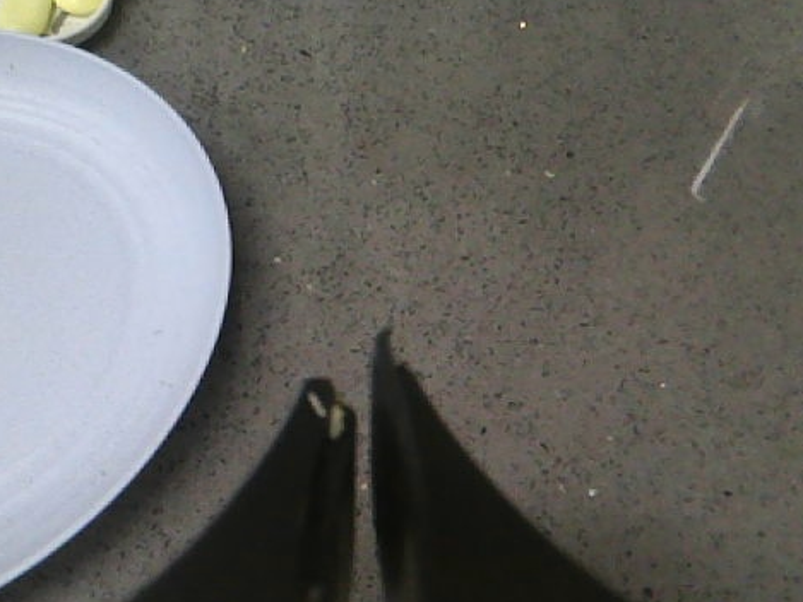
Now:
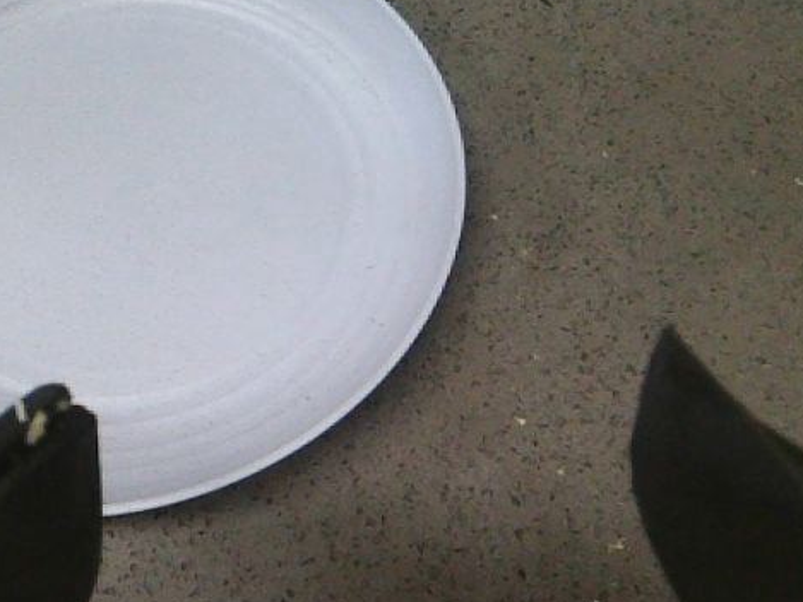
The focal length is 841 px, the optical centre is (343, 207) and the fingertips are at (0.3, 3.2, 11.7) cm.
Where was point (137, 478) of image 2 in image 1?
out of view
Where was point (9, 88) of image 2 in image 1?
out of view
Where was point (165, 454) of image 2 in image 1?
out of view
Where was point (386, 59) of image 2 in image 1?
[148, 132]
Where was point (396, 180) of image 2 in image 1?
[174, 244]
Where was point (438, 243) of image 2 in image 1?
[212, 297]
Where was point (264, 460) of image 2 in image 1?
[51, 544]
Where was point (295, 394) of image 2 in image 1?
[91, 471]
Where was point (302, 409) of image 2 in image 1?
[98, 485]
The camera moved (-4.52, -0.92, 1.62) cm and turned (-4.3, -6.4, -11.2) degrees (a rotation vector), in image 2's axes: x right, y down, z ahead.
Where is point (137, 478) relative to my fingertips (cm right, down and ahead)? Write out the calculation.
Same point in image 1: out of view, so can't triangulate
Estimated depth ≈ 23.5 cm
Right of the camera = (x - centre x) × depth / focal length = (137 - 343) × 23.5 / 841 = -5.8 cm
Down from the camera = (y - centre y) × depth / focal length = (478 - 207) × 23.5 / 841 = 7.6 cm
From the fingertips = (right, down, depth) - fingertips = (-5.8, 7.6, 23.5) - (0.3, 3.2, 11.7) = (-6.1, 4.4, 11.8) cm
If I closed now, would that point be between the fingertips? no
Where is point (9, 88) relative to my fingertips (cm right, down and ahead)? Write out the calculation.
Same point in image 1: out of view, so can't triangulate
Estimated depth ≈ 31.9 cm
Right of the camera = (x - centre x) × depth / focal length = (9 - 343) × 31.9 / 841 = -12.7 cm
Down from the camera = (y - centre y) × depth / focal length = (88 - 207) × 31.9 / 841 = -4.5 cm
From the fingertips = (right, down, depth) - fingertips = (-12.7, -4.5, 31.9) - (0.3, 3.2, 11.7) = (-13.0, -7.7, 20.2) cm
If I closed now, would that point be between the fingertips? no
